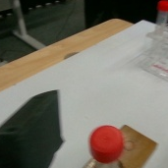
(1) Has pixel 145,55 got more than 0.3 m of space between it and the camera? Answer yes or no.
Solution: Yes.
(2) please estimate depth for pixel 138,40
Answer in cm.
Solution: Around 50.1 cm.
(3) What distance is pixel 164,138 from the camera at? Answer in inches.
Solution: Around 10.9 in.
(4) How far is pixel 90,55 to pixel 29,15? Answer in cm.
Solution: Around 200.8 cm.
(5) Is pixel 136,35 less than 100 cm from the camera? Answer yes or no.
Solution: Yes.
